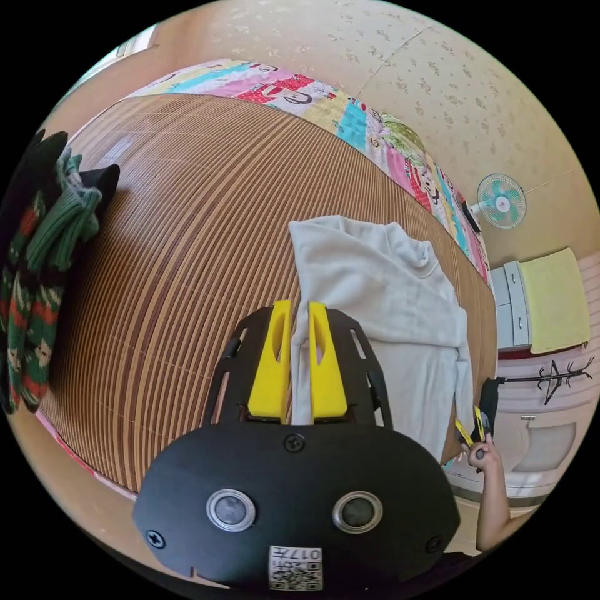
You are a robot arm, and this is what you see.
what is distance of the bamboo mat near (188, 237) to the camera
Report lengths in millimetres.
195 mm.
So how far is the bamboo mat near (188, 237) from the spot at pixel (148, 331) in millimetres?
131 mm.
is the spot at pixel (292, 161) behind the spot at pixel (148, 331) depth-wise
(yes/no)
Yes.
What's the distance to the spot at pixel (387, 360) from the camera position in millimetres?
289 mm.
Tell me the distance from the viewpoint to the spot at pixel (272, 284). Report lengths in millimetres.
232 mm.
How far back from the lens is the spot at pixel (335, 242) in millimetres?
269 mm.
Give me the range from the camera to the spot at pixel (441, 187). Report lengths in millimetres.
675 mm.
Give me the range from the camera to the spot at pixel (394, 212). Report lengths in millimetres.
387 mm.
